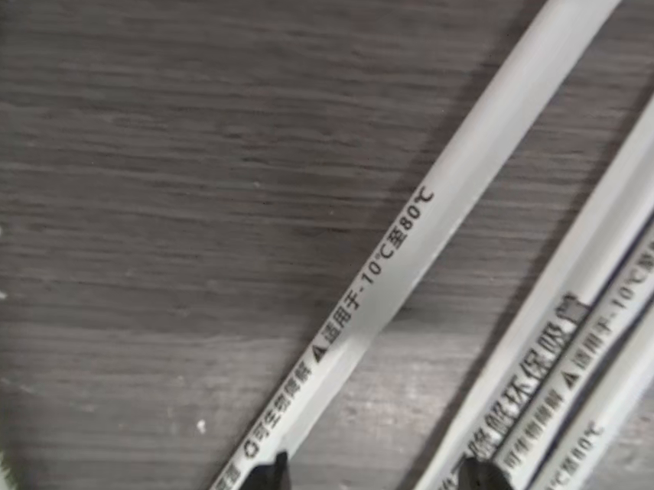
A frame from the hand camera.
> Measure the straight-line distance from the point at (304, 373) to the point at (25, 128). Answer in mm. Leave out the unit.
81
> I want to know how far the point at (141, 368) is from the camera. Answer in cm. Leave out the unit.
13.0
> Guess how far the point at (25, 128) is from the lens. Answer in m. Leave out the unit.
0.116
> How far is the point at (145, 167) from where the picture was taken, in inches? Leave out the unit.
4.6
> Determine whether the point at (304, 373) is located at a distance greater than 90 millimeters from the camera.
Yes
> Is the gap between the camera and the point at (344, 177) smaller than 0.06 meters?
No
